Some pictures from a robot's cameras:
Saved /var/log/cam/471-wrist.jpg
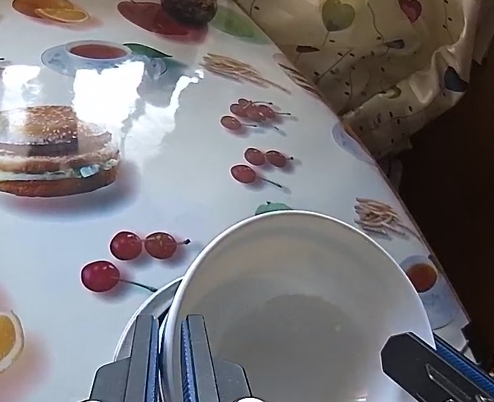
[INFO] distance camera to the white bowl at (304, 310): 6.5 in.
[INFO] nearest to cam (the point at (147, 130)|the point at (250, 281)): The point at (250, 281).
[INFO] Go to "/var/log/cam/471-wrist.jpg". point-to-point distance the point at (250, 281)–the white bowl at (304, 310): 1.1 in.
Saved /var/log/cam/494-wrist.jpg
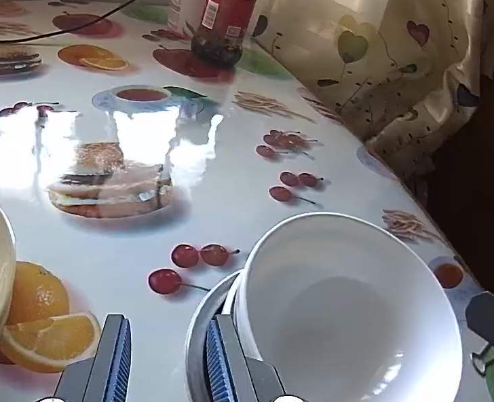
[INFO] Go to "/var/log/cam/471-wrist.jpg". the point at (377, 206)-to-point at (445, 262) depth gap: 24.8 in.
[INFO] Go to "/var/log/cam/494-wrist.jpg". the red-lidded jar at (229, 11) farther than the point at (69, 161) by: 6.6 in.
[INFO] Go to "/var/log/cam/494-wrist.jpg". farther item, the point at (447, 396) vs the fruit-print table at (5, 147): The fruit-print table at (5, 147).
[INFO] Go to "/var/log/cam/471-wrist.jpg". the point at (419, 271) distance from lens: 13.4 in.
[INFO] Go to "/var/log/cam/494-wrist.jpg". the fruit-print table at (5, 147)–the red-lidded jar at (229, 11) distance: 12.0 in.
